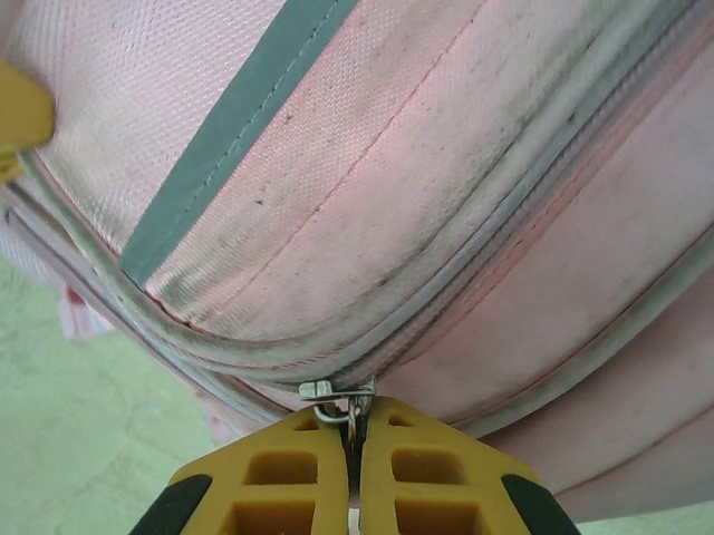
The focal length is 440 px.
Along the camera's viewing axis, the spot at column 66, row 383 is 10.0 in out.
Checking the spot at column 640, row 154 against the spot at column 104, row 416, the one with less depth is the spot at column 640, row 154.
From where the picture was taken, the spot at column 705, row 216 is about 3.9 in away.
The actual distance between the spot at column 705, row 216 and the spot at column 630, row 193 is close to 0.7 in.
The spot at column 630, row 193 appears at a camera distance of 3.9 in.
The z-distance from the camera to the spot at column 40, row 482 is 10.1 in.
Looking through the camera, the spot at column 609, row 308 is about 4.2 in away.
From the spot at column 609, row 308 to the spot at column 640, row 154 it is 1.5 in.
